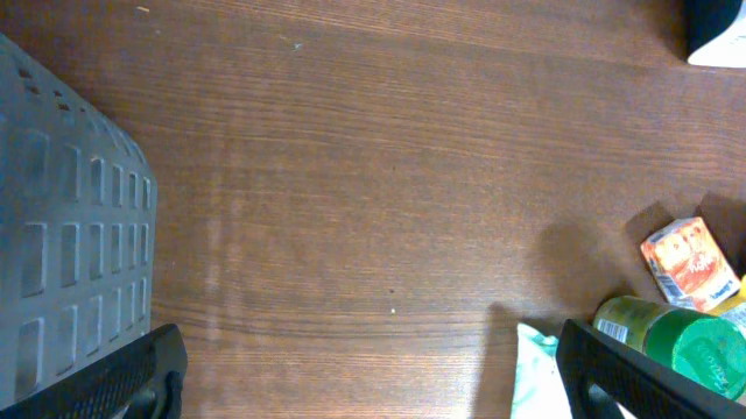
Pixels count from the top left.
**If you were moving the green-lidded jar near (x=692, y=341) instead, would you move it left or right, as the camera sees it, to put it dead centre?
A: left
B: right**
A

**If the robot was trying to centre the green-lidded jar near (x=692, y=341), did its aim overshoot to the right?
A: yes
B: no**
B

**Pulling the grey slotted basket near (x=78, y=186) toward the side edge of the photo it's farthest from: right or left?
A: right
B: left**
A

